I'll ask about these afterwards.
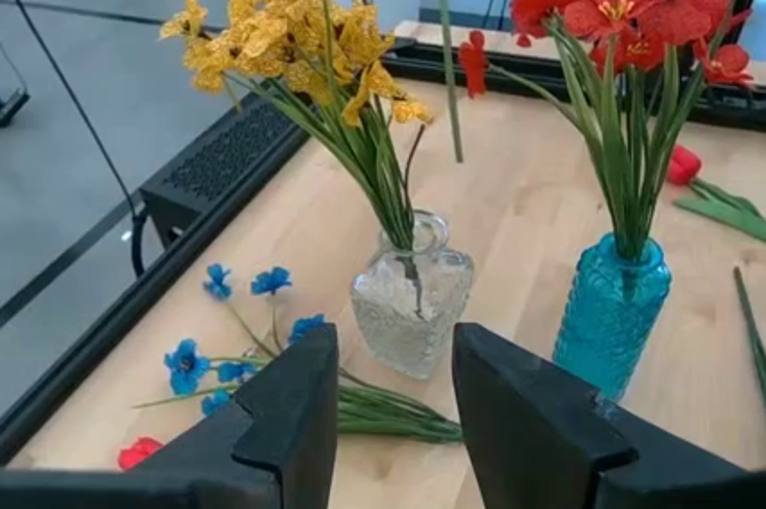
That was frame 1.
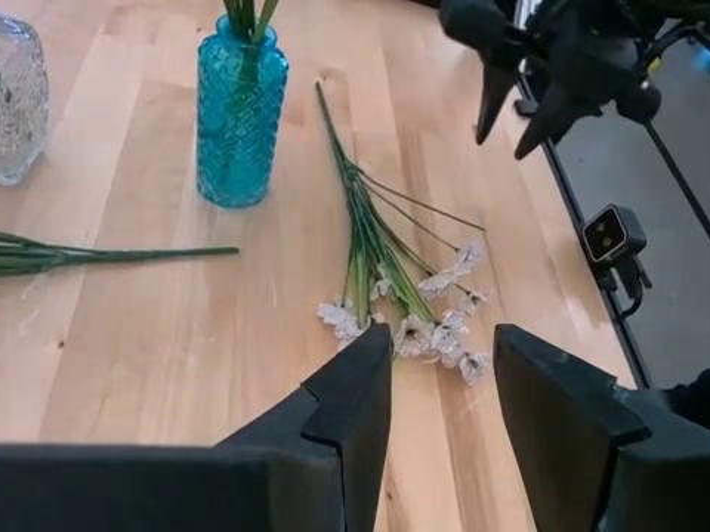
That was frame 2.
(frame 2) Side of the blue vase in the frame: left.
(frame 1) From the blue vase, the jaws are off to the left as seen in the photo.
